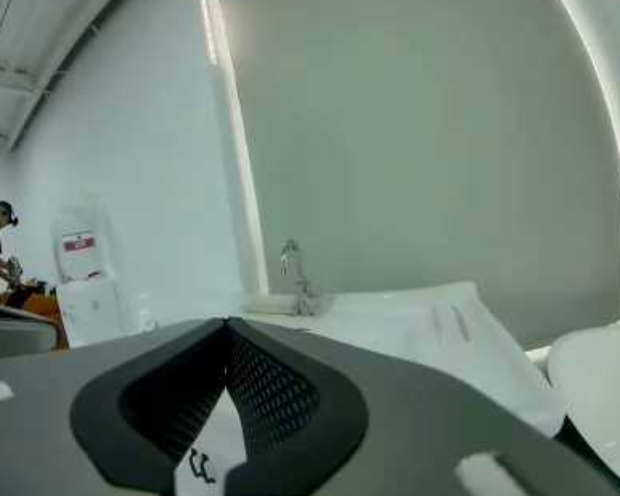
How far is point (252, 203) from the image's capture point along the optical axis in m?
0.979

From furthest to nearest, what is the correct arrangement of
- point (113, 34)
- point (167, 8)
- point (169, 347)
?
1. point (113, 34)
2. point (167, 8)
3. point (169, 347)

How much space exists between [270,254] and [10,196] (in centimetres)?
401.3

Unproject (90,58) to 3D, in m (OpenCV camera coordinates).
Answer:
(-1.489, -1.345, 0.919)

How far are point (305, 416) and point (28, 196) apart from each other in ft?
12.307

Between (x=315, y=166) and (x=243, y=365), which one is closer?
(x=243, y=365)

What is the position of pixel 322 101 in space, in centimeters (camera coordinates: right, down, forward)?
(7.1, -53.6, 82.6)

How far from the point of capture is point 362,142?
0.828 metres

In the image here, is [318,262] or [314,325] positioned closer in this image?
[314,325]

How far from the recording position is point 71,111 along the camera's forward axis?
1074 mm

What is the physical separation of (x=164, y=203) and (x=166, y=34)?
87.1cm

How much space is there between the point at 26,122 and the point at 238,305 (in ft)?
12.017

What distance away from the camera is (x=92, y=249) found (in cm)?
107.7

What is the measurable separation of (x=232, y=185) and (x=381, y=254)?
1.973 feet

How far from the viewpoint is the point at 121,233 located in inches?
42.46

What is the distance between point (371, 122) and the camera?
0.804 m

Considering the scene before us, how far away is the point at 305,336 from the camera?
0.094 metres

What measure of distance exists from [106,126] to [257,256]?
3.971ft

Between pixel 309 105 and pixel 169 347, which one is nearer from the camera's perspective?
pixel 169 347

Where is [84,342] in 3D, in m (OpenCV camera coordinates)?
(-1.232, 0.630, 0.999)

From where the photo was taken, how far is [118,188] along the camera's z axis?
1027 millimetres

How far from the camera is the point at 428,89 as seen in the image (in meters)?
0.731

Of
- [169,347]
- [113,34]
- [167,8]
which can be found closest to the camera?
[169,347]
